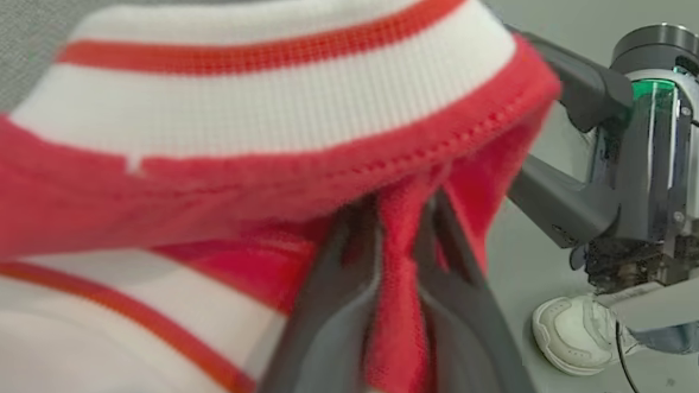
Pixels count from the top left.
Estimate depth: the spot at 21,36. Reply in plain English. Looks like 0.282 meters.
Which one's nearer, the spot at 545,304 or the spot at 642,255? Reply in plain English. It's the spot at 642,255.
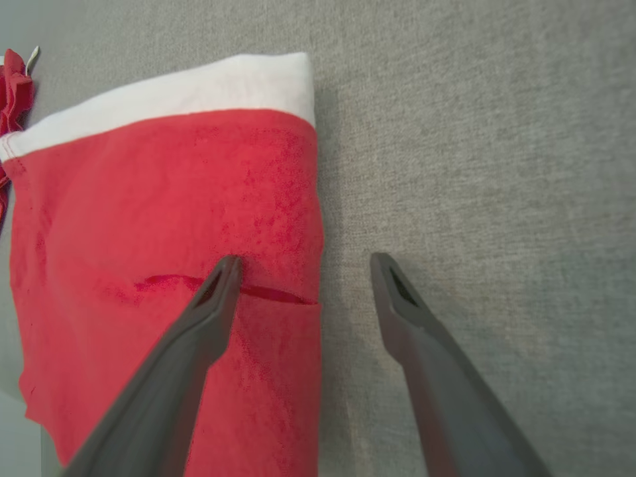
Estimate depth: the spot at 5,381. Reply in plain English. Looks like 0.334 meters.
Which one's nearer, the spot at 146,109 or the spot at 285,110? Reply in plain English. It's the spot at 285,110.
